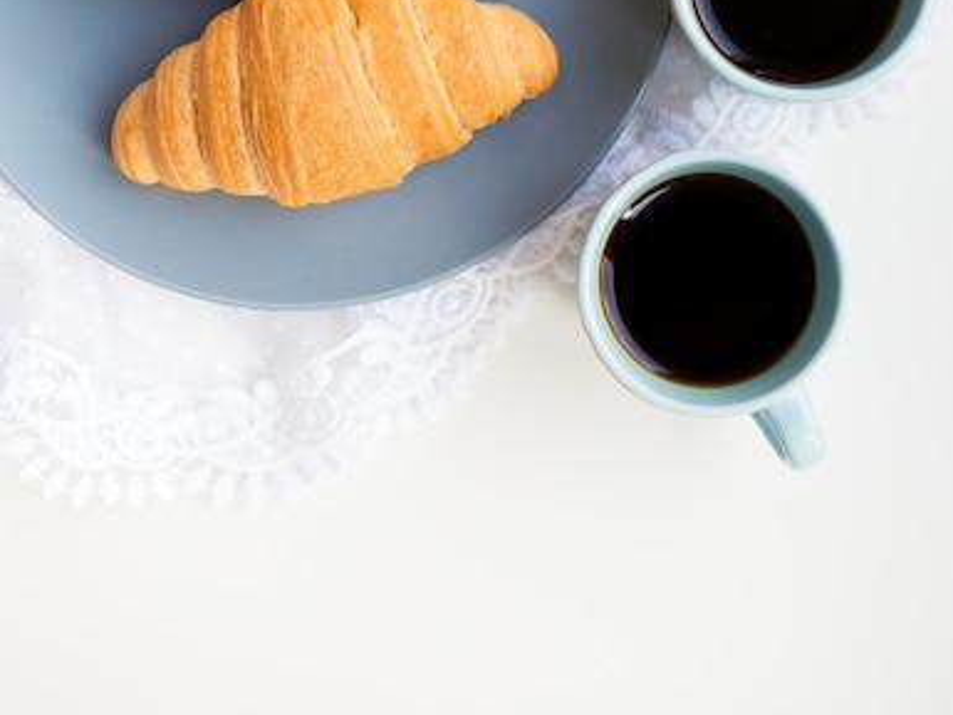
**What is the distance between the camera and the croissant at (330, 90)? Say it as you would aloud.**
six hundred forty-one millimetres

